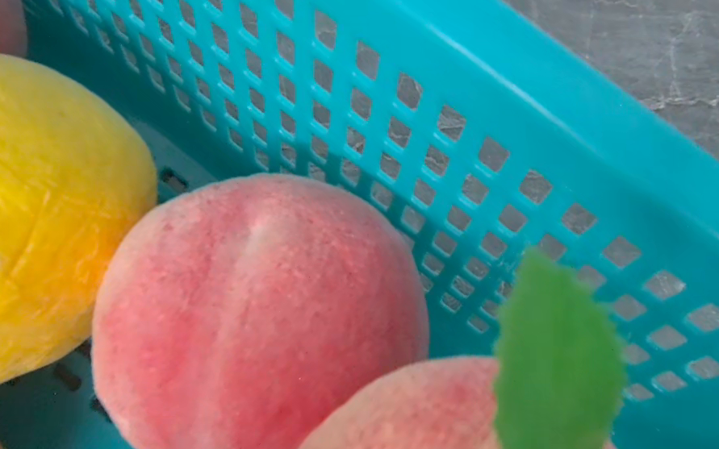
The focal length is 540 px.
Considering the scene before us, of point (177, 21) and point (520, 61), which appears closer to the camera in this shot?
point (520, 61)

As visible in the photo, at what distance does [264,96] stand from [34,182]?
5.4 cm

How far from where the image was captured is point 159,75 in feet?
0.608

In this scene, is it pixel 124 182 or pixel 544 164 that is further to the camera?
pixel 124 182

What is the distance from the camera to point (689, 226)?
3.37 inches

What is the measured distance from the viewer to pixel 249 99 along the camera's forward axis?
0.520ft

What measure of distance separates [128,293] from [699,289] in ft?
0.371

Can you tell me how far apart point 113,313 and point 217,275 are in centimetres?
2.3

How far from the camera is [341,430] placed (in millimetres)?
80

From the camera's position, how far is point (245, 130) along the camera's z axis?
173 millimetres

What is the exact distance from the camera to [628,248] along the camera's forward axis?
10.0 centimetres

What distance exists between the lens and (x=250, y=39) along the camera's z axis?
13.7 centimetres

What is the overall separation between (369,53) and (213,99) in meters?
0.065

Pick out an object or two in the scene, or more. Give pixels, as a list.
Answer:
- green leaf [558, 439]

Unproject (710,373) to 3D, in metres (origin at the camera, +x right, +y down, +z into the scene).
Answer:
(0.079, 0.031, 0.109)

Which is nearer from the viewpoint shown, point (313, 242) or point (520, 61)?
point (520, 61)

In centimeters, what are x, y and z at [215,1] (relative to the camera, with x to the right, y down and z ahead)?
(-3.5, -5.3, 14.8)

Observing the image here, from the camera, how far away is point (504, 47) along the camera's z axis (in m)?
0.094
